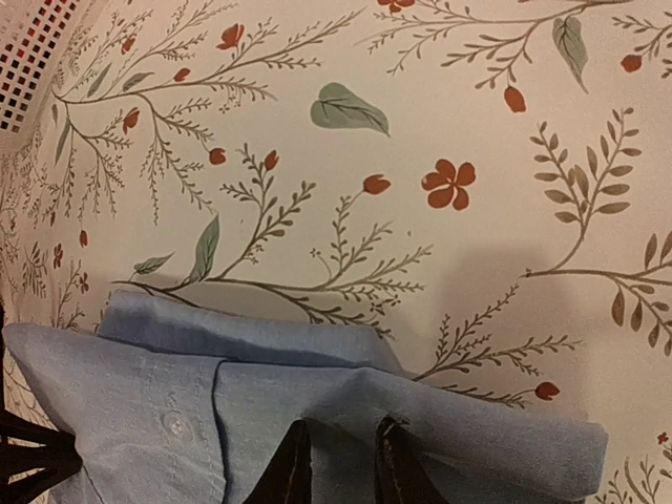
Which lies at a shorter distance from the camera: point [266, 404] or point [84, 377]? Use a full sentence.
In the depth comparison of point [266, 404] and point [84, 377], the closer one is point [266, 404].

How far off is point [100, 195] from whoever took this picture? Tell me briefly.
The camera is separated from point [100, 195] by 17.1 cm.

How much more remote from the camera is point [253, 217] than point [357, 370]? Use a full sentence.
The offset in depth of point [253, 217] relative to point [357, 370] is 3.2 cm.

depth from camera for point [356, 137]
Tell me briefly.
Point [356, 137] sits 11.7 cm from the camera.

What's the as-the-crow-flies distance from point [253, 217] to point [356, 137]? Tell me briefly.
Point [253, 217] and point [356, 137] are 4.7 cm apart.

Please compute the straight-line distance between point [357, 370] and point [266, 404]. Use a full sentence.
Measured point to point, point [357, 370] and point [266, 404] are 3.3 cm apart.

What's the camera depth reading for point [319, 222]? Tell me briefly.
Point [319, 222] has a depth from the camera of 11.8 cm.

